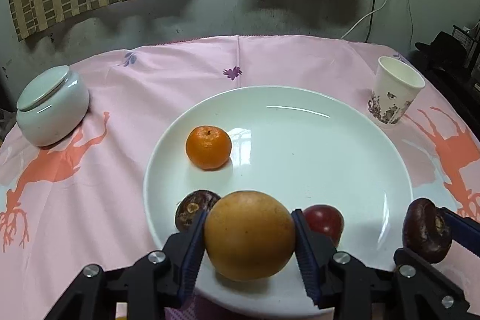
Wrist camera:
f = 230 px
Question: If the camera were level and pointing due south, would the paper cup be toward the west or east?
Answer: west

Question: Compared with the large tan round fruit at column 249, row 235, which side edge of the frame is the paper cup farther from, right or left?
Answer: left

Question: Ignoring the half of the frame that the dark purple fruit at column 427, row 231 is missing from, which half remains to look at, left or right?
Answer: right

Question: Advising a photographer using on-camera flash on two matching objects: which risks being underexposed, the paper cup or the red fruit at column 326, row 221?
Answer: the paper cup

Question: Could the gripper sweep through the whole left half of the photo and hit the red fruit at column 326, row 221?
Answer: no

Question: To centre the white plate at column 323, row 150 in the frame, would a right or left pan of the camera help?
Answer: right

